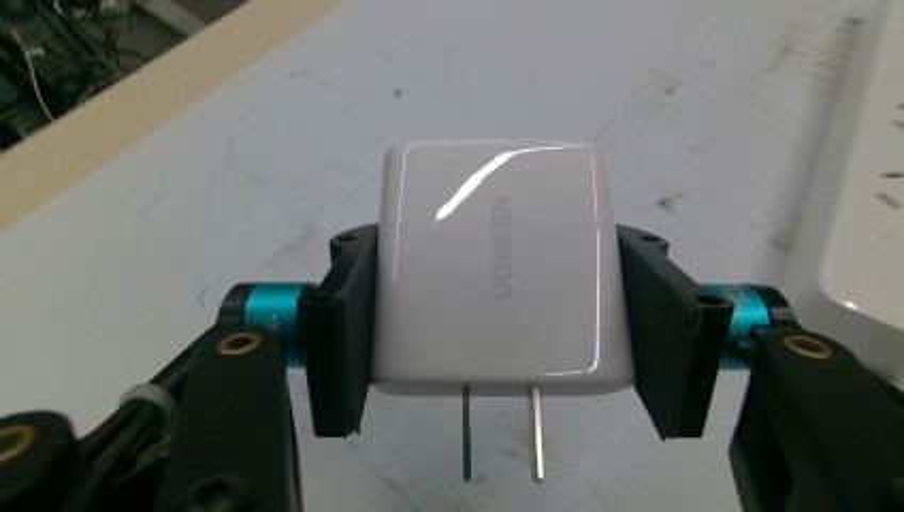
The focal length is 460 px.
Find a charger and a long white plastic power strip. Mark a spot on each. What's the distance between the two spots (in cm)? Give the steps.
Charger: at (499, 321), depth ≈ 8.9 cm
Long white plastic power strip: at (843, 282), depth ≈ 16.1 cm
Offset in the image plane ≈ 12.8 cm
Depth offset = 16.1 − 8.9 = 7.2 cm
Distance = √(offset in the image plane² + depth offset²) = √(12.8² + 7.2²) = 14.7 cm
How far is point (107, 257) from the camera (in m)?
0.23
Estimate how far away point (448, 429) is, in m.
0.17
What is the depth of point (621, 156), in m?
0.23
